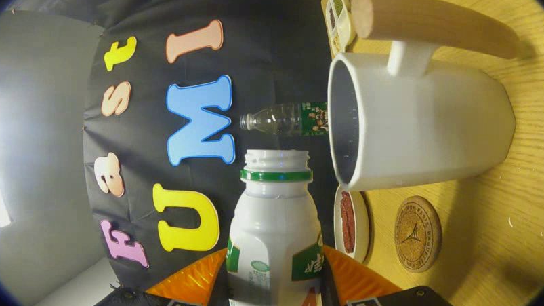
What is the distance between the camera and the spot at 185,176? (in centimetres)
Close to 82.2 cm.
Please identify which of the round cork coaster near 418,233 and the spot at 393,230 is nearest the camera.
The round cork coaster near 418,233 is nearer.
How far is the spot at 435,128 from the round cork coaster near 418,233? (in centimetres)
About 13.9 cm apart.
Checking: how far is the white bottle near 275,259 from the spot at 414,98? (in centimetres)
About 9.8 cm.
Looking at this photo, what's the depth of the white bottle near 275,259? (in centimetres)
I'd say 9.2 cm.
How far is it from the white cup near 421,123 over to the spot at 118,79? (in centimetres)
About 128.3 cm apart.
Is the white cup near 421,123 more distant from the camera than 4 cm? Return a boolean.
true
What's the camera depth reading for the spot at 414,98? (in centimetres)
The depth is 6.7 cm.
